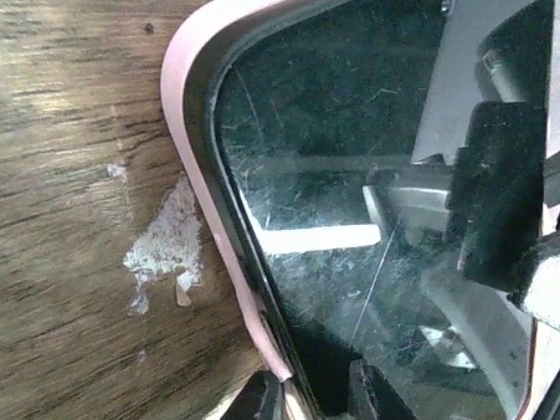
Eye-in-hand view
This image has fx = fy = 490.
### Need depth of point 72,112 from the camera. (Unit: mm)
about 65 millimeters

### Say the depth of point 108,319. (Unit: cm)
about 7.5 centimeters

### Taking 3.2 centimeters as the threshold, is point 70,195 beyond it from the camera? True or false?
true

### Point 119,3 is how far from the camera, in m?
about 0.067 meters

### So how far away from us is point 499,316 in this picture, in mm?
about 125 millimeters

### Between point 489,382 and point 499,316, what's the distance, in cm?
about 2.0 centimeters

